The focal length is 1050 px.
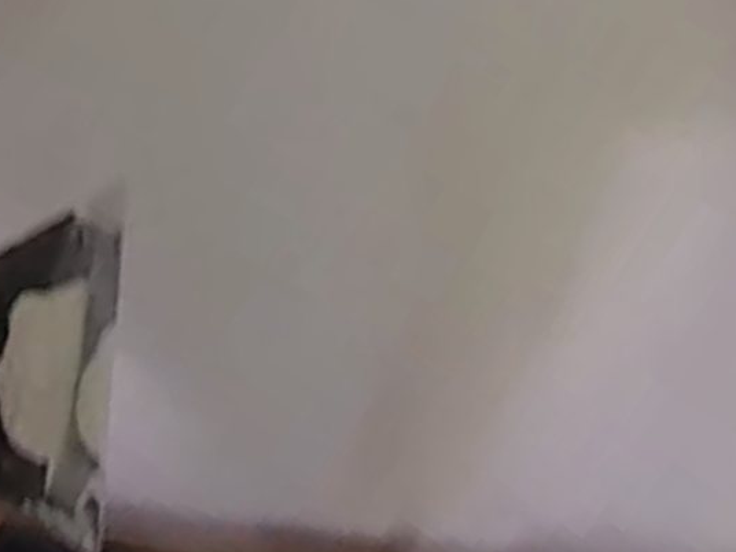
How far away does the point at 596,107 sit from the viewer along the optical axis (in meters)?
0.80

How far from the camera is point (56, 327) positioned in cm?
41.6

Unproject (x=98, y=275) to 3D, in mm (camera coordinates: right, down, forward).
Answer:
(-109, 0, 424)

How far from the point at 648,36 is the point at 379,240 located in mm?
248

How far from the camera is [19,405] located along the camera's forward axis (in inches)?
16.32

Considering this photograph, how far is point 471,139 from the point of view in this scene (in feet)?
2.60

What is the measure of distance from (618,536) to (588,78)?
0.92 m

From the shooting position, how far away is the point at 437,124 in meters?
0.77

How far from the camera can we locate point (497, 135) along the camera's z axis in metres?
0.80

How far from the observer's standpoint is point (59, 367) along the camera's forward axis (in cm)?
41.5

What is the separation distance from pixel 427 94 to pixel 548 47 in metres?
0.10

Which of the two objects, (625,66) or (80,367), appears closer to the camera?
(80,367)

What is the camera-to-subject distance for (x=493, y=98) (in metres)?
0.78

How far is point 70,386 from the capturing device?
1.363 ft

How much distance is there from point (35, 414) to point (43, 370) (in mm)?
18

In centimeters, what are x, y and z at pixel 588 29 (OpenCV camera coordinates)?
(15.9, -17.9, 76.0)

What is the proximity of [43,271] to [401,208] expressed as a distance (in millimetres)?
401

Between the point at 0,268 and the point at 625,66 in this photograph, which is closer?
the point at 0,268

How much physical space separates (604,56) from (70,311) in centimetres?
49.4

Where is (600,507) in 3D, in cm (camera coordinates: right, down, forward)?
(33.2, 33.0, 150.8)
